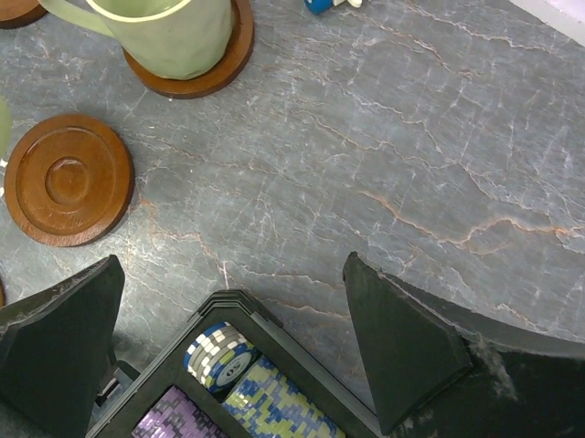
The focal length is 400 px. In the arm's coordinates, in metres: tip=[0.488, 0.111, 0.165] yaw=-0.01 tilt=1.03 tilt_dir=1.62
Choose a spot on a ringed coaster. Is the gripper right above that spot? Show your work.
Ringed coaster: at (69, 166)
Spot straight below the gripper: (256, 269)
Gap right in the image ≈ -0.152 m
Gap up in the image ≈ 0.083 m
Image right, in the arm's axes = (cos(yaw), sin(yaw)) = (cos(-0.01), sin(-0.01)) = (1.000, -0.010)
Image up, in the arm's axes = (-sin(yaw), cos(yaw)) = (0.010, 1.000)
Move = gap right × image right + gap up × image up = -0.152 × (1.000, -0.010) + 0.083 × (0.010, 1.000) = (-0.151, 0.085) m
New position = tip + move = (0.488, 0.111) + (-0.151, 0.085) = (0.337, 0.196) m
Distance to move = √((-0.151)² + 0.085²) = 0.173 m
Lined up (within 0.02 m)? 0.173 ≥ 0.02, so no
